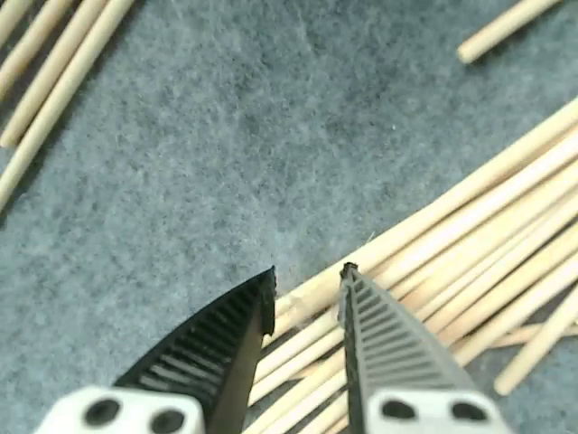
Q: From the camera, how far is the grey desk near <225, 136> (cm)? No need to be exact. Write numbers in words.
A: fourteen centimetres
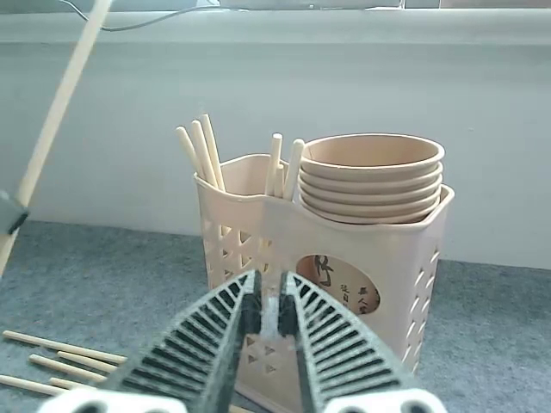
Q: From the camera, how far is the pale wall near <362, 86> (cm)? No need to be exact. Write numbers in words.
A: forty-two centimetres
